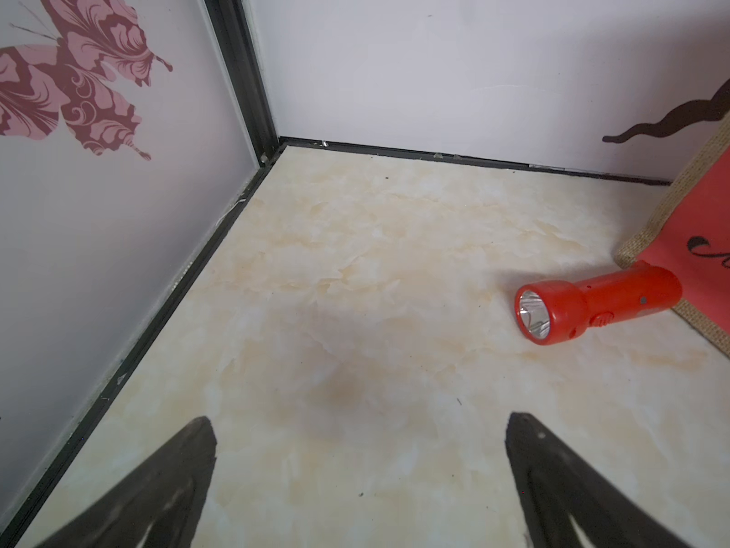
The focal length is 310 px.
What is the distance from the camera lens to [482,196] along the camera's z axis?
34.5 centimetres

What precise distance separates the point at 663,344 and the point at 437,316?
0.567ft

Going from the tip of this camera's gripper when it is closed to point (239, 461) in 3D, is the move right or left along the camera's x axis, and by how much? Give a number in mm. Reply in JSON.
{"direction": "left", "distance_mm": 81}

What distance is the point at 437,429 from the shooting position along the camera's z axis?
214 millimetres

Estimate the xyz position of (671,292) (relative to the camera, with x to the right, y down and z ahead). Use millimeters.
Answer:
(237, 13, 242)

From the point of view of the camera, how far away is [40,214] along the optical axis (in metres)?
0.230

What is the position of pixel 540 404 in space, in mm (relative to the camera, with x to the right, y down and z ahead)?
(123, 86, 222)

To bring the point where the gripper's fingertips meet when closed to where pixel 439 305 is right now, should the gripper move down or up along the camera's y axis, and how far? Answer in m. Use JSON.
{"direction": "up", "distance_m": 0.022}

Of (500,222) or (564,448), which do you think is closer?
(564,448)

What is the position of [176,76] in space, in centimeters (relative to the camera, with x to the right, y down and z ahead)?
(-20.9, -20.4, 32.5)

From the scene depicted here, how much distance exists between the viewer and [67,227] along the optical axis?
0.249 meters

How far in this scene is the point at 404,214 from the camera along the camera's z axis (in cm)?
33.3

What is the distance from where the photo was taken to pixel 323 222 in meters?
0.331

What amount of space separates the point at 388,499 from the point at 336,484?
34 millimetres

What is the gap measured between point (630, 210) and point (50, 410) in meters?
0.575

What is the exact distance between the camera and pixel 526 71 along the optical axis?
1.141 ft

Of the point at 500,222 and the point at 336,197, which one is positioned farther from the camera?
the point at 336,197

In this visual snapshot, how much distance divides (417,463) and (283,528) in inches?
3.48

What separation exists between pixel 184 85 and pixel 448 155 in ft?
1.097

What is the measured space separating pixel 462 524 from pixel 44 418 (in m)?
0.330

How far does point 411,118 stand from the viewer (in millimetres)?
407

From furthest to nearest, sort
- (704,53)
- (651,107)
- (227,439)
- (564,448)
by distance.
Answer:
(651,107), (704,53), (227,439), (564,448)

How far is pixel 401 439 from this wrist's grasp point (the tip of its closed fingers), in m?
0.130

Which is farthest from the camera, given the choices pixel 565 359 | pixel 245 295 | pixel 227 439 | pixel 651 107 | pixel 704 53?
pixel 651 107

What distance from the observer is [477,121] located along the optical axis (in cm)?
39.1

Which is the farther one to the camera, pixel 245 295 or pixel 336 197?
pixel 336 197

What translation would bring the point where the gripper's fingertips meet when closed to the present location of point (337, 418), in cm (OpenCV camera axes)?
(-1.7, 4.8, 12.2)
